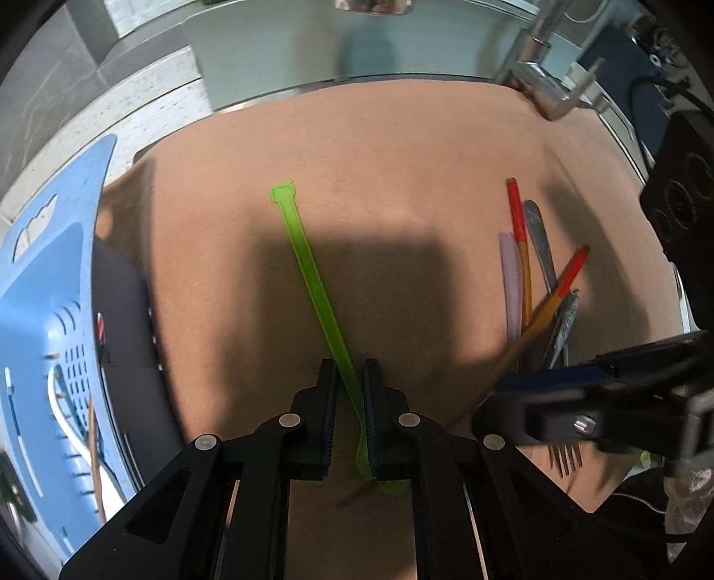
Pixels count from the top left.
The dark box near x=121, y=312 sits 10.3 cm from the camera.
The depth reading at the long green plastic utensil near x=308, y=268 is 13.3 cm.
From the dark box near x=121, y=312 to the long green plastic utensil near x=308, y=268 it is 10.3 cm.
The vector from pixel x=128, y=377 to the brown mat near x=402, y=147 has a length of 19.8 cm.
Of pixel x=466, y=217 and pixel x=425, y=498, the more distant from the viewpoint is pixel x=466, y=217.
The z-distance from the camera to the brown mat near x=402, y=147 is 15.2 cm.
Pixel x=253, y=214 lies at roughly 13.9 cm from the camera.
